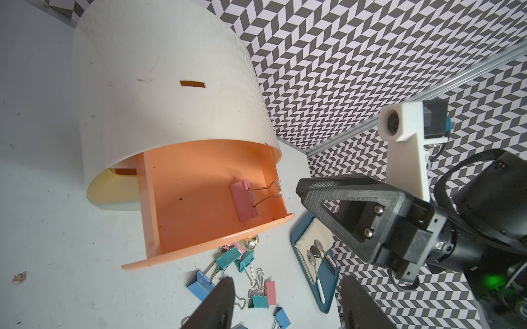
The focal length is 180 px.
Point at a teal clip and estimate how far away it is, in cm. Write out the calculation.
Position in the image: (242, 263)
Endpoints: (237, 267), (253, 252)
Span in pixels = √((253 − 237)² + (267 − 252)²) = 22 px
True span ≈ 5.2 cm
Distance from the camera = focal length × true span / span in pixels = 180 × 5.2 / 22 = 42.5 cm
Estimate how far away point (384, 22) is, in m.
0.450
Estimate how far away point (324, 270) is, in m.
0.736
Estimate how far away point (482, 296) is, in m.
0.173
